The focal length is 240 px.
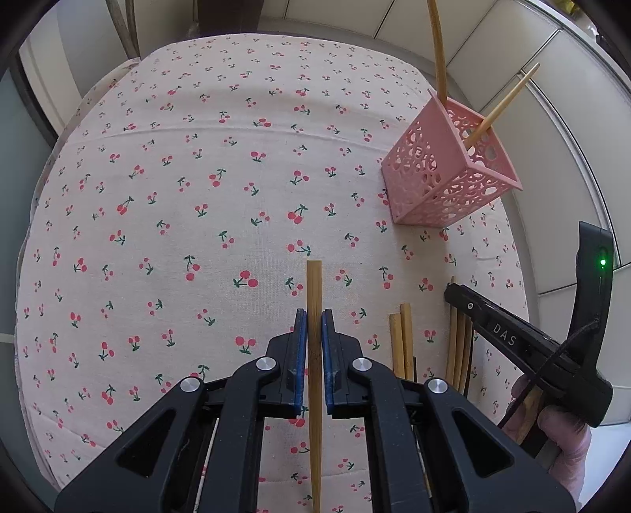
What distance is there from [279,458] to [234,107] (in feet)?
1.04

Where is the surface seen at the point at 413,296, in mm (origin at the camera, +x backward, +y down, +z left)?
(-195, 33, -84)

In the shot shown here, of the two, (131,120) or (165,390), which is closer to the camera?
(165,390)

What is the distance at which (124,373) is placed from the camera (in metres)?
0.12

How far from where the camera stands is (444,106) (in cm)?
13.6

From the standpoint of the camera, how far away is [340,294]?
0.592ft

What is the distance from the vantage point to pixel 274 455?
132mm

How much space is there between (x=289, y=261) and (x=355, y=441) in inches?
6.00

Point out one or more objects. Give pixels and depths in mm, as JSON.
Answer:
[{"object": "loose chopsticks", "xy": [458, 347], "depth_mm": 189}, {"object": "pink perforated holder", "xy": [446, 178], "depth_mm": 139}, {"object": "cherry-print tablecloth", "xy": [197, 178], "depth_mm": 179}, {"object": "bamboo chopstick", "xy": [314, 288], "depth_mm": 122}]

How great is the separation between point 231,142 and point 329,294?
16.0cm

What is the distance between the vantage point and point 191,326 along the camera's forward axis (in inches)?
5.80

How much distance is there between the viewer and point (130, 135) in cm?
17.3

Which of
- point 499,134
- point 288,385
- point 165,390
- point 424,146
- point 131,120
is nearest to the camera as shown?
point 288,385

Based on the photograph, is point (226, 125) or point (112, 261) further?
point (226, 125)

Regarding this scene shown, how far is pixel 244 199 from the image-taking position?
7.22 inches

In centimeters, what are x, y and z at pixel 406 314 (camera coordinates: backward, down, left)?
(-18.4, 4.6, -7.4)

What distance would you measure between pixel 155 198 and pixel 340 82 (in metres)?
0.25

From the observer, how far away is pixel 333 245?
7.49 inches
